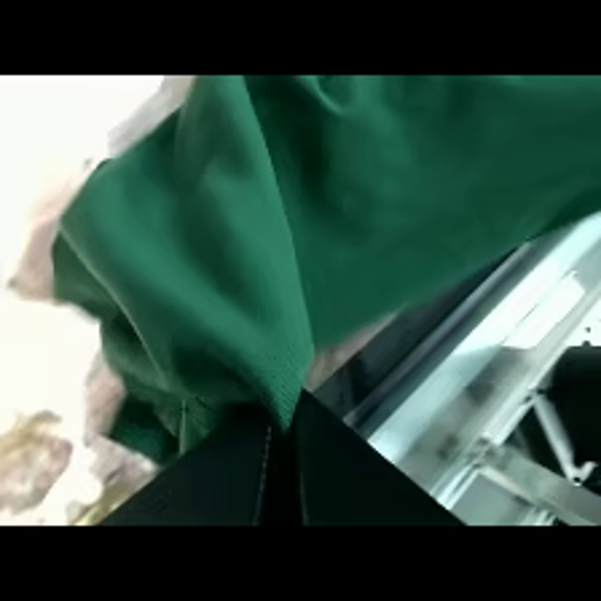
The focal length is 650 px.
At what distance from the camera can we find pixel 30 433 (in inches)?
17.18

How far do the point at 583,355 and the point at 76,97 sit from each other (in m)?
0.61

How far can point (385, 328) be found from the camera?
64.1cm

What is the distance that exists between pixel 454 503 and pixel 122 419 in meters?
0.37

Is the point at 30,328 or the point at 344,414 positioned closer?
the point at 30,328

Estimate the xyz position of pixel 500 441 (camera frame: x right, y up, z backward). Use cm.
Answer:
(23.5, -13.9, -68.8)

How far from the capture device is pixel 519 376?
0.74 metres

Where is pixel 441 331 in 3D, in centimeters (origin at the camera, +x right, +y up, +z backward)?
(17.2, -2.2, -68.9)

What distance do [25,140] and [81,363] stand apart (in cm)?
15.6

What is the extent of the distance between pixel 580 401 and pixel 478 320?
151 mm

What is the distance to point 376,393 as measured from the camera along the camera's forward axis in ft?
2.09

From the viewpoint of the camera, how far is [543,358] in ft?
2.52

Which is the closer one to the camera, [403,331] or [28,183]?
[28,183]

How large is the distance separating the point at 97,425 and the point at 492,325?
1.501 feet

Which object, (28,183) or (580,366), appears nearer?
(28,183)

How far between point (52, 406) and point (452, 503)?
0.42m

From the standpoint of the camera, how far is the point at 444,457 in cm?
66.7

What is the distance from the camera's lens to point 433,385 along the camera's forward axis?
0.66 metres

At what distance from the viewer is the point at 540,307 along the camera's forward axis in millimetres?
776

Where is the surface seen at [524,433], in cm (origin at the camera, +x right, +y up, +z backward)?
(27.5, -13.8, -72.6)

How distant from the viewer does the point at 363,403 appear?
0.63 metres
